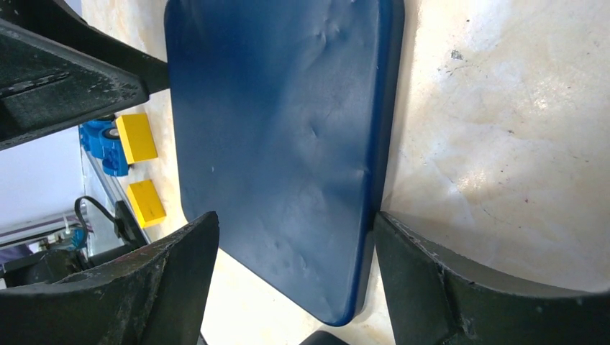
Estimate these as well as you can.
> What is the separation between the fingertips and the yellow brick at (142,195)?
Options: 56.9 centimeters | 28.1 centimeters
28.1 centimeters
